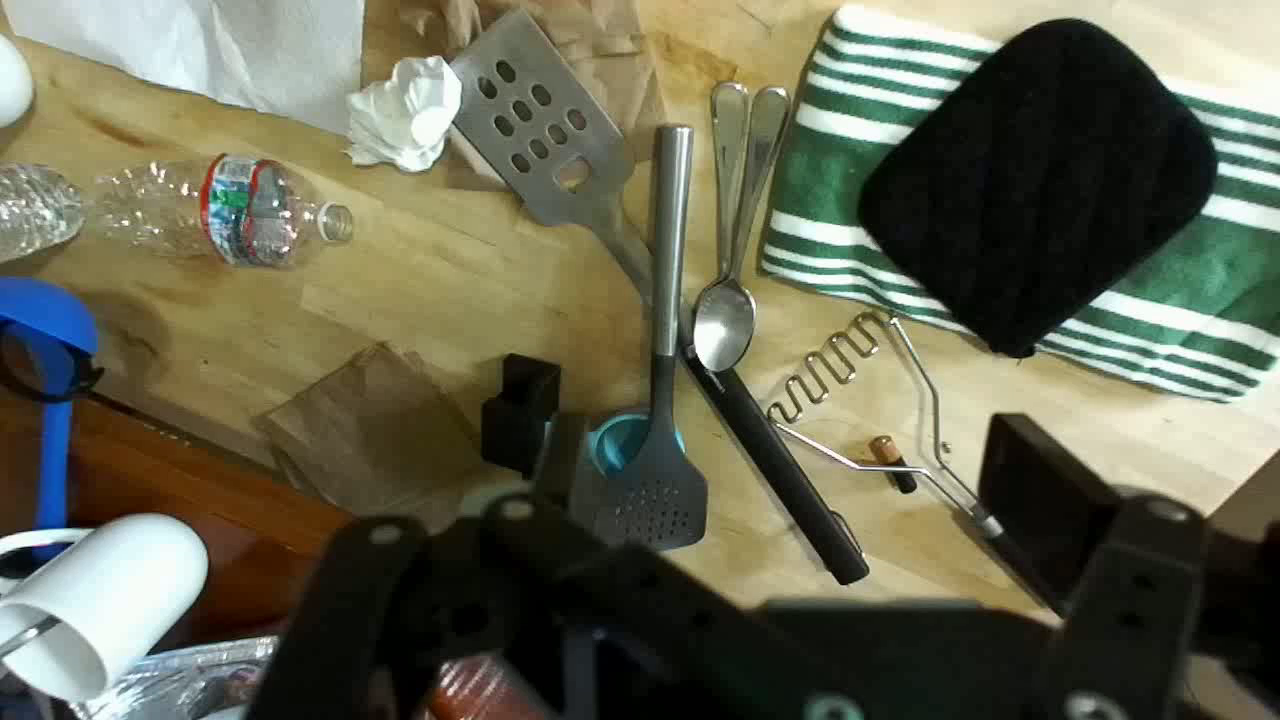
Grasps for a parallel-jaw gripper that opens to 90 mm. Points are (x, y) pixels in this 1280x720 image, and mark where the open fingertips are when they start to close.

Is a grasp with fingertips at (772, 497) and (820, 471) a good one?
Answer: Yes

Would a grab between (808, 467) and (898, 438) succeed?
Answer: No

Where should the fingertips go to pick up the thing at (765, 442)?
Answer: [[770, 496], [823, 474]]

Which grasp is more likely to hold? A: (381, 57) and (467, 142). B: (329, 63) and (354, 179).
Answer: A

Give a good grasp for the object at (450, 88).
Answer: [[393, 42], [416, 182]]

